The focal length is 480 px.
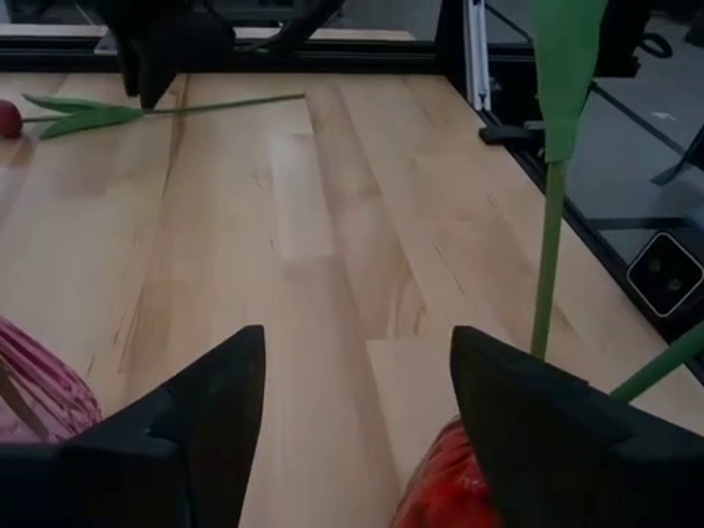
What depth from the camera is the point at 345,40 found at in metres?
0.646

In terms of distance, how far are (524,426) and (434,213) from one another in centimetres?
33.1

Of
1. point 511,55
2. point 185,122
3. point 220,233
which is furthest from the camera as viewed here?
point 511,55

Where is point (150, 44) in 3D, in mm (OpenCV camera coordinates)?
(-159, -173, 364)

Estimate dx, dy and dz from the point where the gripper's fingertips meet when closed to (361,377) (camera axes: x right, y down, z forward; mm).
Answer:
(2, 45, 162)

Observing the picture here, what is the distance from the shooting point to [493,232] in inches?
15.26

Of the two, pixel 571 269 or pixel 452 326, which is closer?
pixel 452 326

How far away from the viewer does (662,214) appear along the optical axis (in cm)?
195.5

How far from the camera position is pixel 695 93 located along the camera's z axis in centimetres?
291.1

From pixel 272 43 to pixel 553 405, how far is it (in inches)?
23.96

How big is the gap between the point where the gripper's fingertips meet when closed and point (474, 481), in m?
0.075

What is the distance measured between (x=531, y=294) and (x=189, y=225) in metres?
0.254

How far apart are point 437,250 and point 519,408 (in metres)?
0.289

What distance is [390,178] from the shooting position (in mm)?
432

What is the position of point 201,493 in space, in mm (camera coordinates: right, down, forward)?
(-21, 32, 64)

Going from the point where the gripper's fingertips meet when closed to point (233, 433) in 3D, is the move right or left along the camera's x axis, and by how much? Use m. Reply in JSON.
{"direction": "left", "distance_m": 0.022}

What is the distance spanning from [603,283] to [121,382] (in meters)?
0.328

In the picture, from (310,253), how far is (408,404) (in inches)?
5.31

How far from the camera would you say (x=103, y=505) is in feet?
0.129

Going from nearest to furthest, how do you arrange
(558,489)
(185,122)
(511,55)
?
(558,489)
(185,122)
(511,55)

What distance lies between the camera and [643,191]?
6.817 feet

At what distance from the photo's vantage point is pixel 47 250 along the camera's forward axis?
1.053 ft

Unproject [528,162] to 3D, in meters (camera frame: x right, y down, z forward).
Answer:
(0.173, -0.100, 0.479)

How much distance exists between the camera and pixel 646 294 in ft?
1.062

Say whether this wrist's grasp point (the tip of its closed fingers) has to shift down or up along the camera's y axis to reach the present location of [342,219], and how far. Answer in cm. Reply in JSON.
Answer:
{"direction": "up", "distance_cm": 5.6}

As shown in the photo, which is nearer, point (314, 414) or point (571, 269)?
point (314, 414)
